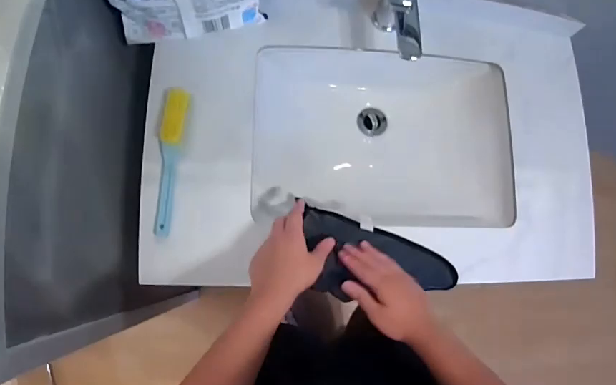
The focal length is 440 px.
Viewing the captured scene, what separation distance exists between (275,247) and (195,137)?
0.753 ft

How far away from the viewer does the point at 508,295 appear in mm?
1468

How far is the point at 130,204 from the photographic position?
0.805m

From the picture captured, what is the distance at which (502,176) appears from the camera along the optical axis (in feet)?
2.387

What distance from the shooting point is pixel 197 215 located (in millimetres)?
660

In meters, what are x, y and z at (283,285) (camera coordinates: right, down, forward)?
(-0.029, 0.111, 0.524)

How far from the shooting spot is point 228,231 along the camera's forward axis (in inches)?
25.86

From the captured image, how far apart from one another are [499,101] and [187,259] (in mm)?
606

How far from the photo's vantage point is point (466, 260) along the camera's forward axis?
66.6 cm

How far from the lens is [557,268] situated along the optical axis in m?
0.681

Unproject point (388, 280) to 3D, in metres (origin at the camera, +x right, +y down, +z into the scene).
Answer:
(0.109, 0.119, 0.585)

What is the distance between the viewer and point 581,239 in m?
0.685

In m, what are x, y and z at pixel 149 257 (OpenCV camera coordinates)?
(-0.245, 0.095, 0.644)

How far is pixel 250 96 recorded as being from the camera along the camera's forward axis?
0.699 m

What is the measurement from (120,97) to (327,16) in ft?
1.320
